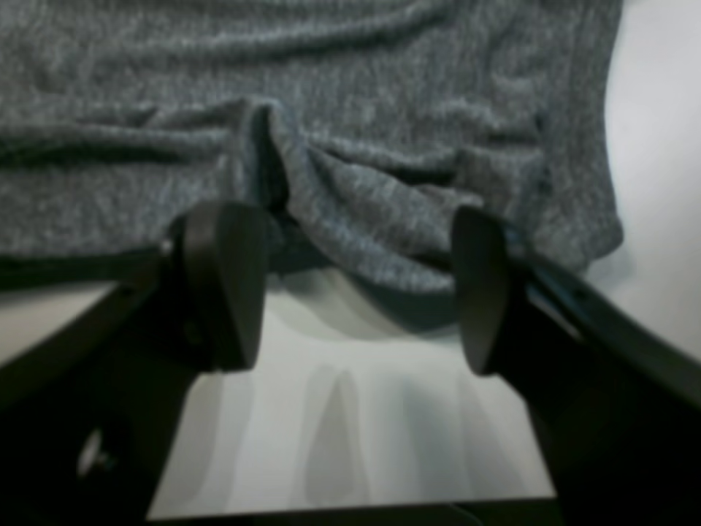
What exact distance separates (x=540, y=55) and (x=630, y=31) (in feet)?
0.190

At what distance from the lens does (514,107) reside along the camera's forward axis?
0.654ft

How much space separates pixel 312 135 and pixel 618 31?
0.182m

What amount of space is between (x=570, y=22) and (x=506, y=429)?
0.215 metres

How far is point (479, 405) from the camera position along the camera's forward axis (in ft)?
0.573

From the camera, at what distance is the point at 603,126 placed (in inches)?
7.89

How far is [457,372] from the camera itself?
6.96 inches

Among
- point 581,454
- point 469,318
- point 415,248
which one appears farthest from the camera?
point 415,248

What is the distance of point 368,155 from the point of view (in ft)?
0.617

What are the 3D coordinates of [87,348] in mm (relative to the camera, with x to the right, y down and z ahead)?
(-40, 13, 62)

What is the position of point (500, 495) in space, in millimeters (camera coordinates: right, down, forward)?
(64, 99, 168)

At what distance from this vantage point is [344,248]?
0.154 metres

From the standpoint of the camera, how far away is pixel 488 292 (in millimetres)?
89

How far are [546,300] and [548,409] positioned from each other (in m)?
0.021

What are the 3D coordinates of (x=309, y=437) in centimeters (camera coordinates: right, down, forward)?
(-1.7, 7.3, 16.8)

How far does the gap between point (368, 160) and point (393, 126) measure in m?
0.026

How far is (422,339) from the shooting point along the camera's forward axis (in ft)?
0.587

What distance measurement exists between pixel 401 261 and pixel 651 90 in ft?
0.587

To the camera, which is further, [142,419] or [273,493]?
[273,493]

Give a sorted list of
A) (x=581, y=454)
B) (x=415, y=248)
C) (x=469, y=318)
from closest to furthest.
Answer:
(x=581, y=454) → (x=469, y=318) → (x=415, y=248)

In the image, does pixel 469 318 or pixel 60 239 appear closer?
pixel 469 318

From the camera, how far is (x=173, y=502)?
161mm
